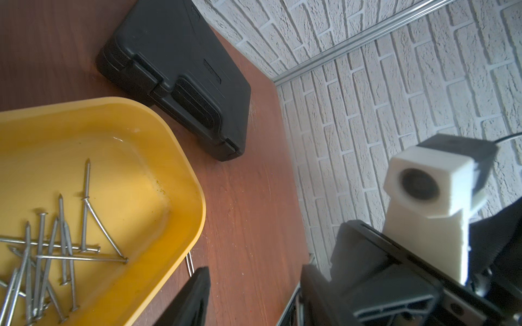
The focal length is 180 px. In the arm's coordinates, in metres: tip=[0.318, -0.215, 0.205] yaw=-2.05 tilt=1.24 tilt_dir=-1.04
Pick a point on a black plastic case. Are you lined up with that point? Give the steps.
Black plastic case: at (164, 57)
Spot straight below the gripper: (102, 268)
Gap right in the image ≈ -0.029 m (measured parallel to the ground, though from here the point appears right of the landing spot)
Gap up in the image ≈ 0.223 m
Image right, in the arm's axes = (cos(yaw), sin(yaw)) = (cos(-2.05), sin(-2.05)) = (-0.461, -0.887)
Image up, in the arm's axes = (-sin(yaw), cos(yaw)) = (0.887, -0.461)
Move = gap right × image right + gap up × image up = -0.029 × (-0.461, -0.887) + 0.223 × (0.887, -0.461) = (0.211, -0.077) m
New position = tip + move = (0.318, -0.215) + (0.211, -0.077) = (0.529, -0.292) m
Distance to move = √(0.211² + (-0.077)²) = 0.225 m
Lined up (within 0.02 m)? 0.225 ≥ 0.02, so no
